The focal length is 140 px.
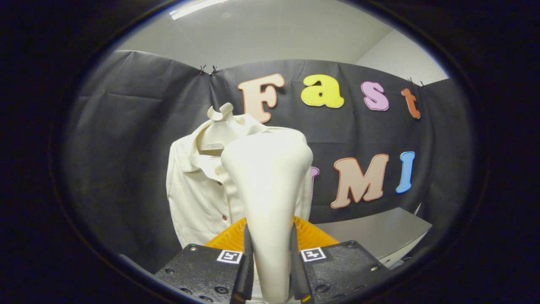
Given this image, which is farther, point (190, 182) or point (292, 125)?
point (292, 125)

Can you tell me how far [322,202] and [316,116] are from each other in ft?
1.64

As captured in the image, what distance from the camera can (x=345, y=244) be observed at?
6.0 cm

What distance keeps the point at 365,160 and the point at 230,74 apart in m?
1.01

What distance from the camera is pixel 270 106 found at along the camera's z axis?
2.195 feet

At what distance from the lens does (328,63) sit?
23.87 inches

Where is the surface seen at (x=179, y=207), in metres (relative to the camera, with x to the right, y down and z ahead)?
(-0.262, 0.166, 0.284)

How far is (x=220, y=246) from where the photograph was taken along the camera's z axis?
71 millimetres

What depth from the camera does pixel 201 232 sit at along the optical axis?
0.880ft

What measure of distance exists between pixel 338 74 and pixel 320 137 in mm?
479

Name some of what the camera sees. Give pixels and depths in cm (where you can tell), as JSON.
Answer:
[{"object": "cream garment steamer", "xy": [268, 185]}, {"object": "cream shirt", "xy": [198, 190], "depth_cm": 27.3}, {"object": "dark cloth wall", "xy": [126, 147]}, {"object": "pale hanger", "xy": [221, 113]}]

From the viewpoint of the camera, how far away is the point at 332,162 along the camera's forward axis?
24.30 inches

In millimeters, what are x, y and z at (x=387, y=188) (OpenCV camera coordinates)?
(655, 214, 557)

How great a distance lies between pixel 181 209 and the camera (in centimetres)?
28.2

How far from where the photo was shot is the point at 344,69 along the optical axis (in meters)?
0.59

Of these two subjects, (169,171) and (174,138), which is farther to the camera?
(174,138)

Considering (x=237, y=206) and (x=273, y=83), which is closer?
(x=237, y=206)

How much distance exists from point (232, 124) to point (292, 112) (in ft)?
1.43
